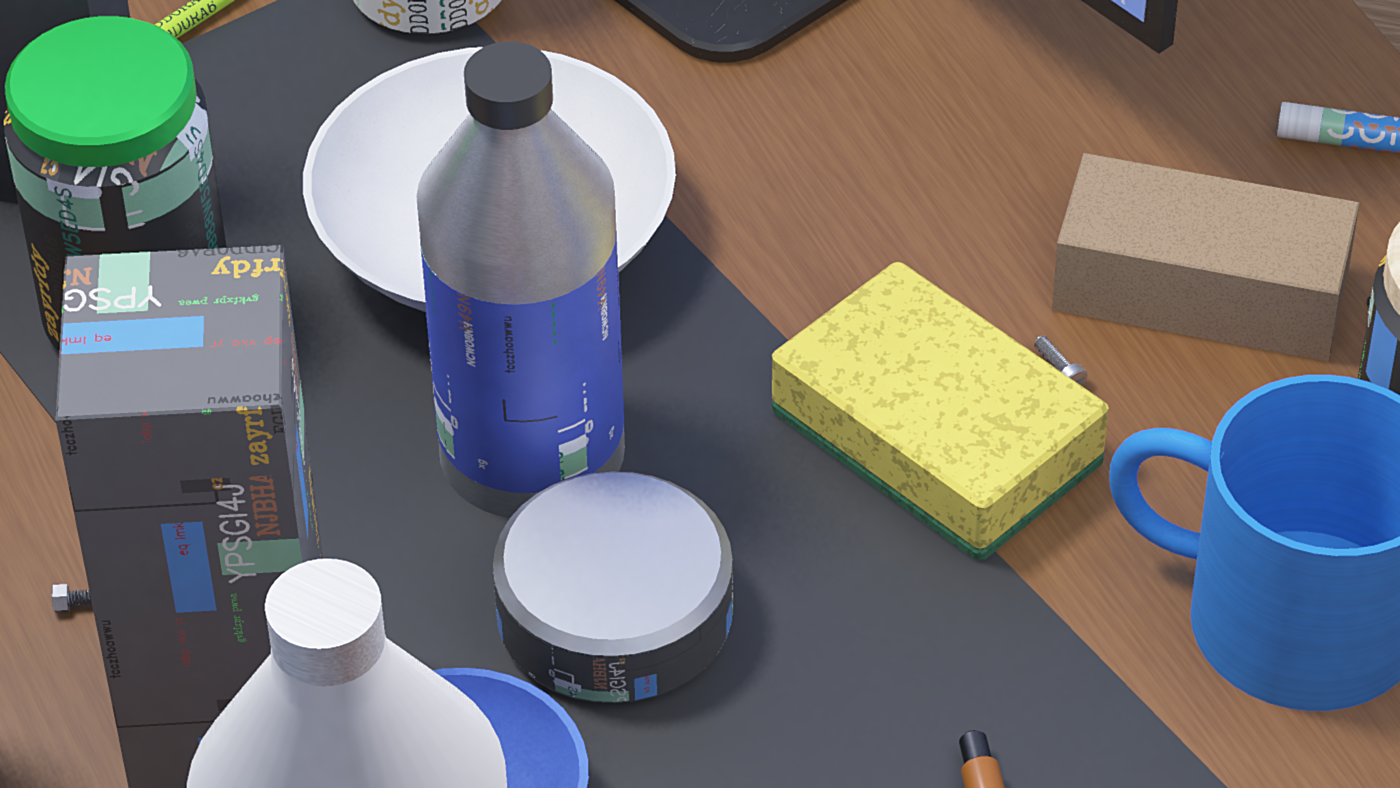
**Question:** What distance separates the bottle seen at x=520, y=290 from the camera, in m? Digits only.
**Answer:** 1.36

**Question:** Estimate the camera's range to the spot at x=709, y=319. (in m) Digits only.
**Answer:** 1.52

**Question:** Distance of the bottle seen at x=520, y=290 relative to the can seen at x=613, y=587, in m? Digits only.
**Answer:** 0.11

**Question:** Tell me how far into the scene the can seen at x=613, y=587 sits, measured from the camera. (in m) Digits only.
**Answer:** 1.38

